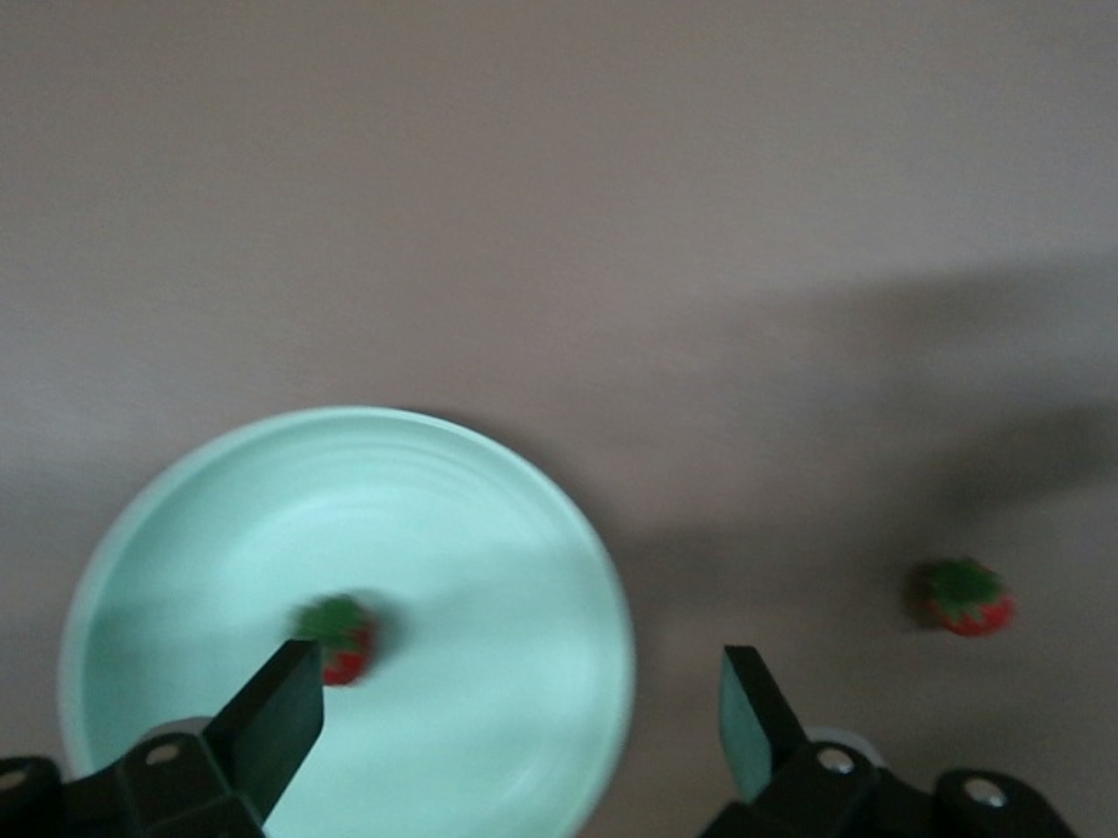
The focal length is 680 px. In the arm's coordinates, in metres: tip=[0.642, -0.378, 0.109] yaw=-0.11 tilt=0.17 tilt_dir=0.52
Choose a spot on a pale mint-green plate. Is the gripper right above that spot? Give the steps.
Pale mint-green plate: at (472, 524)
Where the gripper would land: (503, 585)
Gap right in the image ~ -0.013 m
Gap up in the image ~ 0.025 m
Image right, in the arm's axes = (cos(yaw), sin(yaw)) = (cos(-0.11), sin(-0.11)) = (0.994, -0.110)
Image up, in the arm's axes = (-sin(yaw), cos(yaw)) = (0.110, 0.994)
Move = gap right * image right + gap up * image up = -0.013 * (0.994, -0.110) + 0.025 * (0.110, 0.994) = (-0.010, 0.026) m
Goal = tip + move = (0.642, -0.378) + (-0.010, 0.026) = (0.632, -0.352) m
Length of the move = sqrt((-0.010)**2 + 0.026**2) = 0.028 m
Lined up (within 0.02 m)? 0.028 >= 0.02, so no
